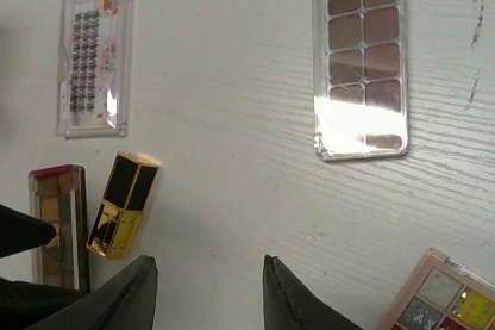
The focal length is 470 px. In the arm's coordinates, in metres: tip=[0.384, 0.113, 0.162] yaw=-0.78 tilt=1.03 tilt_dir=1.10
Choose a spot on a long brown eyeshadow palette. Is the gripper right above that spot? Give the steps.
Long brown eyeshadow palette: at (359, 36)
Where the gripper would land: (329, 259)
Gap right in the picture ~ 0.021 m
Gap up in the picture ~ 0.132 m
Picture right, in the arm's axes = (cos(yaw), sin(yaw)) = (cos(-0.78), sin(-0.78)) = (0.711, -0.703)
Picture up, in the arm's axes = (-sin(yaw), cos(yaw)) = (0.703, 0.711)
Move = gap right * picture right + gap up * picture up = 0.021 * (0.711, -0.703) + 0.132 * (0.703, 0.711) = (0.108, 0.079) m
New position = tip + move = (0.384, 0.113) + (0.108, 0.079) = (0.492, 0.192) m
Distance to move = sqrt(0.108**2 + 0.079**2) = 0.134 m
Lined up (within 0.02 m)? 0.134 >= 0.02, so no
